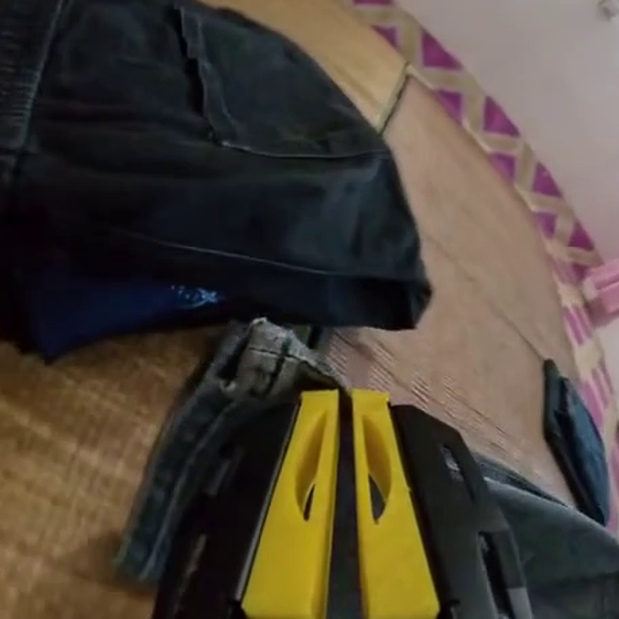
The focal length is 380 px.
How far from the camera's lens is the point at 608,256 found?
1.75 meters

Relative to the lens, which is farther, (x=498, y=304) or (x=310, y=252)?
(x=498, y=304)

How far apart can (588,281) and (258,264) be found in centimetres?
219.7

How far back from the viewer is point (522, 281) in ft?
3.29

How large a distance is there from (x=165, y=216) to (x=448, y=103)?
1.73m

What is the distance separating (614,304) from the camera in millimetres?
1610

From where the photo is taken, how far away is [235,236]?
219 millimetres

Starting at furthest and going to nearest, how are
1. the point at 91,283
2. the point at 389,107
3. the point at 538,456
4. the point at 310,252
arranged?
the point at 389,107 → the point at 538,456 → the point at 310,252 → the point at 91,283

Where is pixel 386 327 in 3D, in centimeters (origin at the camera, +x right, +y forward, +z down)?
(7.6, 37.7, 1.6)

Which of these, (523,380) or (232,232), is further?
(523,380)

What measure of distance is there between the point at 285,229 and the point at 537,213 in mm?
1964

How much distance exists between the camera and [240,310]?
0.925ft

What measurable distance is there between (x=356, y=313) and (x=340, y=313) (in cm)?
2.1

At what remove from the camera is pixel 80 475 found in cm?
19.6

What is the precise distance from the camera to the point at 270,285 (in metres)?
0.26

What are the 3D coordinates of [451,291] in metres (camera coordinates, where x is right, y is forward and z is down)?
(0.245, 0.641, -0.037)

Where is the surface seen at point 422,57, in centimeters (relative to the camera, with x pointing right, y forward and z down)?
(43.5, 141.4, -109.1)

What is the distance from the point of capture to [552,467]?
603 millimetres

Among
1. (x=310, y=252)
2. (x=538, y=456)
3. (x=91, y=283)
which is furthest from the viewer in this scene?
(x=538, y=456)

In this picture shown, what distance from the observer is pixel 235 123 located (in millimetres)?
236

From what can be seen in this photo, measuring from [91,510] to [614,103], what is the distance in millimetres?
2135

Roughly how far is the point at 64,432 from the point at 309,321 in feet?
0.66
